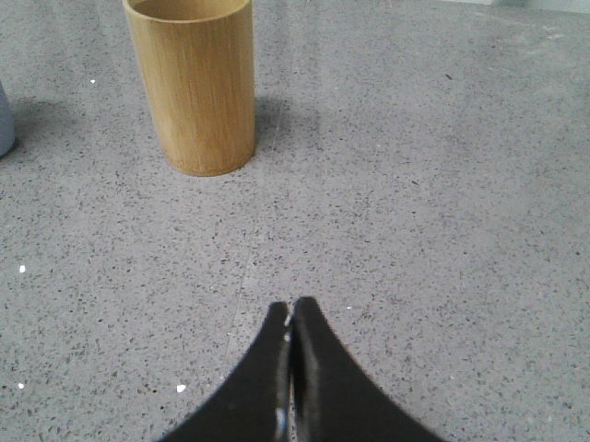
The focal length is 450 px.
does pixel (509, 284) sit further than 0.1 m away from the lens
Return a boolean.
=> True
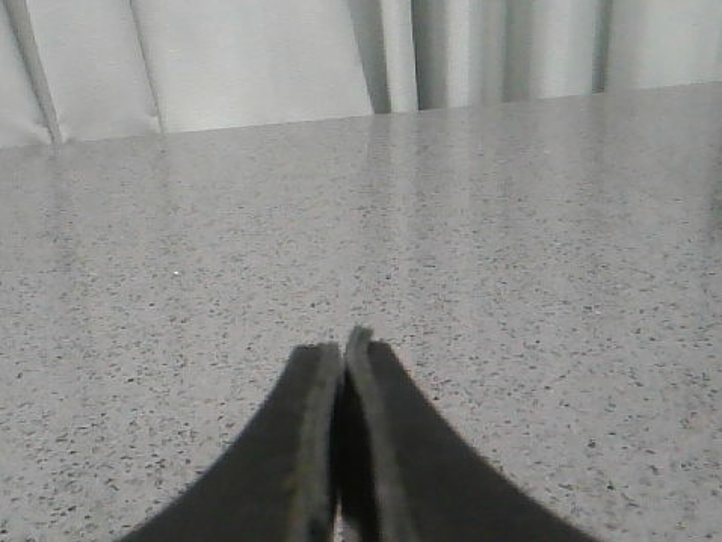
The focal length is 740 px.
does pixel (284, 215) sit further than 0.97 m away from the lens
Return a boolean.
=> False
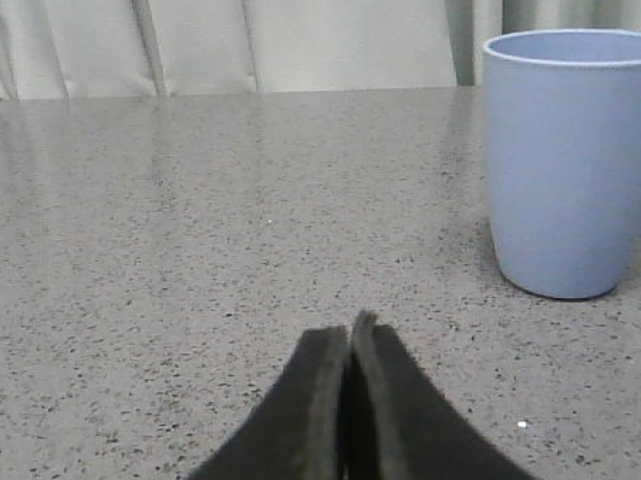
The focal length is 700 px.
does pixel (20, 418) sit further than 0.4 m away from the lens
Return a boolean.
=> False
